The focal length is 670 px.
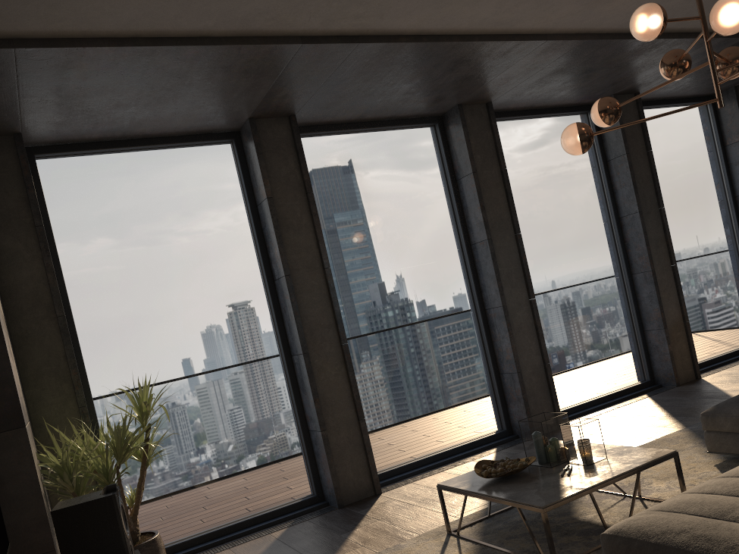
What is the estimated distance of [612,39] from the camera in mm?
5271

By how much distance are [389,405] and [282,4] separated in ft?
10.5

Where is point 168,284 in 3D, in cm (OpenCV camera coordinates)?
(-148, 6, 495)

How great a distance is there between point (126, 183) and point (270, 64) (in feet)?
4.83

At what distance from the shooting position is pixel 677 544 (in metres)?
2.22

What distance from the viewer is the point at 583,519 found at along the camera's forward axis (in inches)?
139

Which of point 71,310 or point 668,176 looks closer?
point 71,310

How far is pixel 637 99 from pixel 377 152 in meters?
2.98

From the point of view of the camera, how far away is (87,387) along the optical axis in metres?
4.55

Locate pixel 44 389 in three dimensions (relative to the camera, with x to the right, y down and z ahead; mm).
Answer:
(-2075, 715, 4231)

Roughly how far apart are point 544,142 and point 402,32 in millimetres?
2854

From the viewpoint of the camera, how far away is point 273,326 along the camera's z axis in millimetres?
5245

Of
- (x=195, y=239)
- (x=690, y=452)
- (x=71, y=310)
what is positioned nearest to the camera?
(x=690, y=452)

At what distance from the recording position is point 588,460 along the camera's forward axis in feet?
11.4

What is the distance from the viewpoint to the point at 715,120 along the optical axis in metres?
7.93

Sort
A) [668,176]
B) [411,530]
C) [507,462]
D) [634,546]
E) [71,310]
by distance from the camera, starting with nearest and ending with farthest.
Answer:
1. [634,546]
2. [507,462]
3. [411,530]
4. [71,310]
5. [668,176]

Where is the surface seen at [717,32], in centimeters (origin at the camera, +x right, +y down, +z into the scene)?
(177, -124, 353)

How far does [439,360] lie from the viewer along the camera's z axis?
5.86 m

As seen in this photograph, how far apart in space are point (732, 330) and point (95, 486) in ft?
22.8

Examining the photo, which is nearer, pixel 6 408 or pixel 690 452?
pixel 6 408

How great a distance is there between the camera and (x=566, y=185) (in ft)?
22.4

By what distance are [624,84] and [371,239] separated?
301 centimetres
